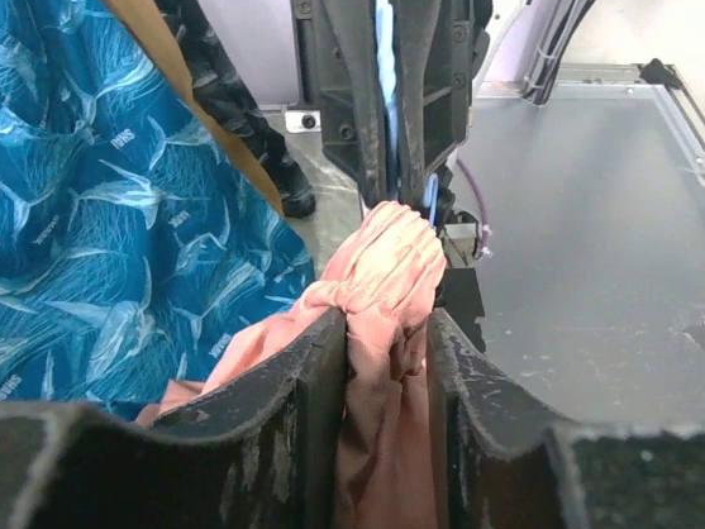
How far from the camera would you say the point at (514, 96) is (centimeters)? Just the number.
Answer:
81.9
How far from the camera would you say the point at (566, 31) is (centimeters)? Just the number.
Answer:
72.0
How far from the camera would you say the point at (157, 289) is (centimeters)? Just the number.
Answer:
50.5
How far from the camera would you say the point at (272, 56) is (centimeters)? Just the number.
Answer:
76.5
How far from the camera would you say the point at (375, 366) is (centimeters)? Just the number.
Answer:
13.6
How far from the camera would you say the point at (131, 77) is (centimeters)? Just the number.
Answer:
38.6
